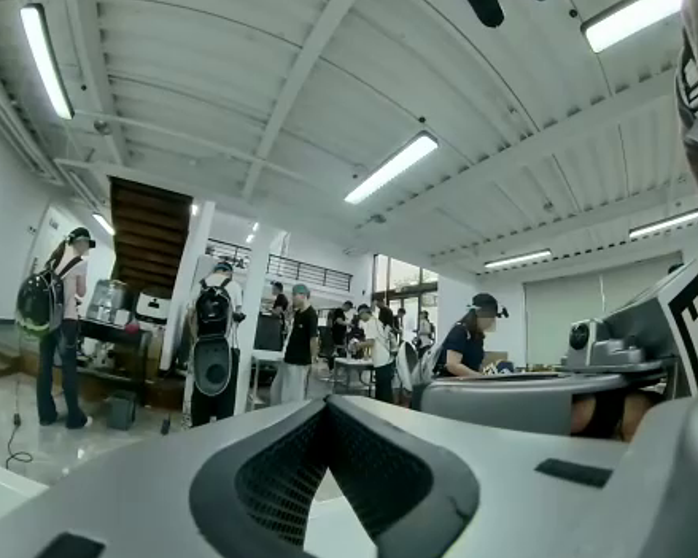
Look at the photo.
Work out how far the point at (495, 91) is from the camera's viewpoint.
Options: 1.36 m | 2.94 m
1.36 m
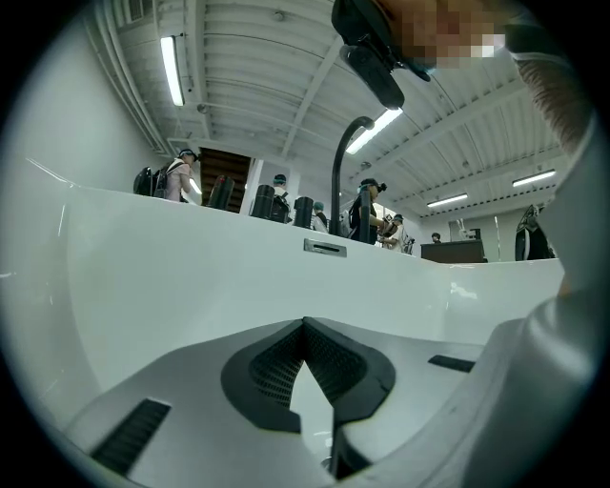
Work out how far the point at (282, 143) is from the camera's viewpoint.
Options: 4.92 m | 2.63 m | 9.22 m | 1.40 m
2.63 m
